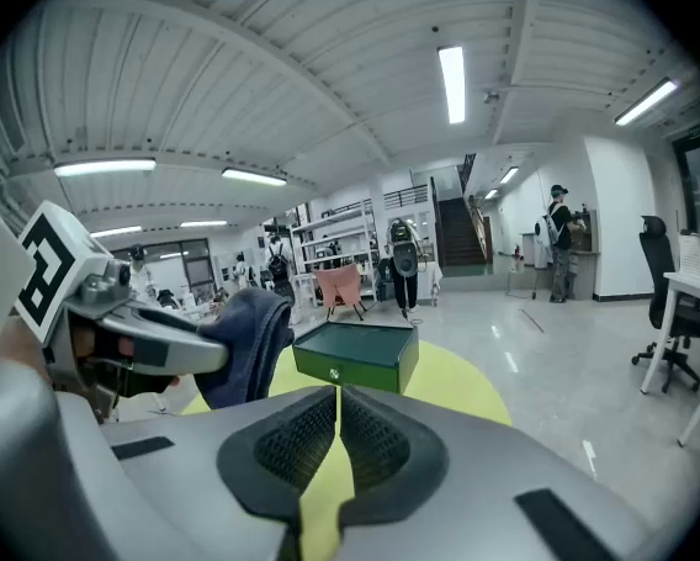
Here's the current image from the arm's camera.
1. Which of the cloth at pixel (245, 342) and the box at pixel (359, 353) is at the front, depth-wise?
That's the cloth.
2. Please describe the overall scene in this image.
The scene is a large, brightly lit indoor room with white walls, a ribbed ceiling and a glossy pale floor. Grippers are visible in the foreground near a round yellow-green surface. Several people, shelving, a staircase and a black office chair appear in the background.
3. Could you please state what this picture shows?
The picture shows a wide-angle view from a gripper facing a green box on a round yellow-green surface, while another gripper holds a dark blue cloth in a bright indoor workspace.
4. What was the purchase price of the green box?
The price of the green box cannot be determined from the photo.
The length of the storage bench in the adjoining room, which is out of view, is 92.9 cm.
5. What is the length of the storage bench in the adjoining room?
The storage bench in the adjoining room is 92.9 cm long.
